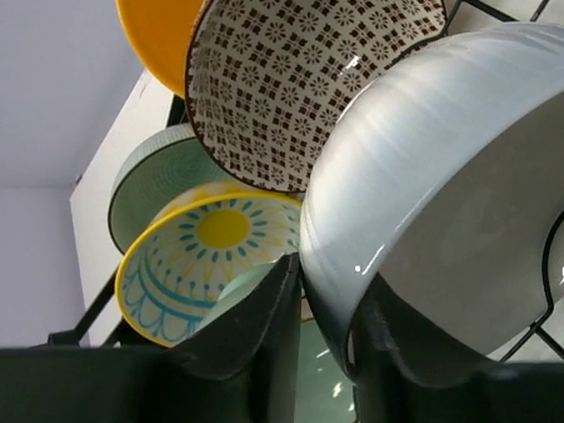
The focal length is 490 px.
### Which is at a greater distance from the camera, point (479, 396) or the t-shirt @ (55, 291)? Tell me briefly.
I can't see the t-shirt here.

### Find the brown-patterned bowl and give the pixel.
(307, 36)

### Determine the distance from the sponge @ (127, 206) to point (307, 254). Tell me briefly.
I can't tell, because I don't see any sponge.

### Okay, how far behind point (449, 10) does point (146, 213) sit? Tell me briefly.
Point (146, 213) is farther by 6.2cm.

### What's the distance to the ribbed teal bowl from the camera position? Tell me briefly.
I'd estimate 27.9cm.

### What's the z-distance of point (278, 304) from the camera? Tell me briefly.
That's 10.2cm.

